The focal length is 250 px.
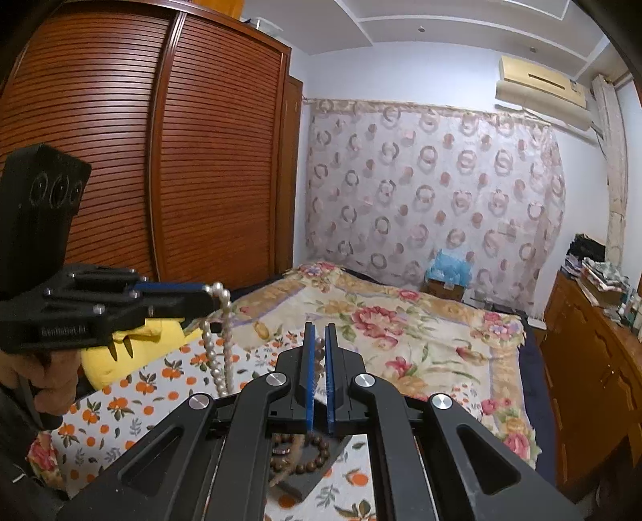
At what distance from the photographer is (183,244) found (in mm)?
916

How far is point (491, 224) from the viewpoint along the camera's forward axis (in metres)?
1.59

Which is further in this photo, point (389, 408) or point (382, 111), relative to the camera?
point (382, 111)

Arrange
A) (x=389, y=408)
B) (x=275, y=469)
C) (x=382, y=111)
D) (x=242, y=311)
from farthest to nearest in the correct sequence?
(x=382, y=111) → (x=242, y=311) → (x=275, y=469) → (x=389, y=408)

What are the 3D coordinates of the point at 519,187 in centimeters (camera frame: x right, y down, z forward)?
(152.5, -63.4, 135.7)

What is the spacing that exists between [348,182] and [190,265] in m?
1.58

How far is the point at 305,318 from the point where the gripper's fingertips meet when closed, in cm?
100.8

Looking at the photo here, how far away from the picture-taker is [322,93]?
196.2 cm

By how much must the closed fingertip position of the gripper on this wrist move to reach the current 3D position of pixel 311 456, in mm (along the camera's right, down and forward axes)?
(-13, 223, 143)

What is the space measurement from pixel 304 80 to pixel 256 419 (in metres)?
2.76

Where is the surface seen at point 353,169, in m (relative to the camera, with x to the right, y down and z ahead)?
(0.295, -0.883, 2.031)

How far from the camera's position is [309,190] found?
231.0cm

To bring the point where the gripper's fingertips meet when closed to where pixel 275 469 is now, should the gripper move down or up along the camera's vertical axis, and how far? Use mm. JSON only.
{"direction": "down", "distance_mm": 221}

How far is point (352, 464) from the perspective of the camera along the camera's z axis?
0.26 m

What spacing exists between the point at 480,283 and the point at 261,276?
169.1 cm

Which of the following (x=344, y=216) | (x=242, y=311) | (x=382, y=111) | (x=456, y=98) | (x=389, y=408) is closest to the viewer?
(x=389, y=408)

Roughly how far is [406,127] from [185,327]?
6.724 feet

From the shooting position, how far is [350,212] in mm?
2172

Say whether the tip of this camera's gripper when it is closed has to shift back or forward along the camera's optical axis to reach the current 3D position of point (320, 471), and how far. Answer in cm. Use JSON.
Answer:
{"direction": "forward", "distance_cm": 11.7}

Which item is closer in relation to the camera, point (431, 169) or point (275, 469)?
point (275, 469)

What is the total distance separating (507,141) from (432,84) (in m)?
0.77

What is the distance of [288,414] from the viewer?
68 millimetres

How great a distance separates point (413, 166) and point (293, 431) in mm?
2080

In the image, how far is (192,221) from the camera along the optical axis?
3.060 feet

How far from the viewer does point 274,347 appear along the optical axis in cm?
87.9

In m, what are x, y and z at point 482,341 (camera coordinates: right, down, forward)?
(0.771, 0.338, 0.959)
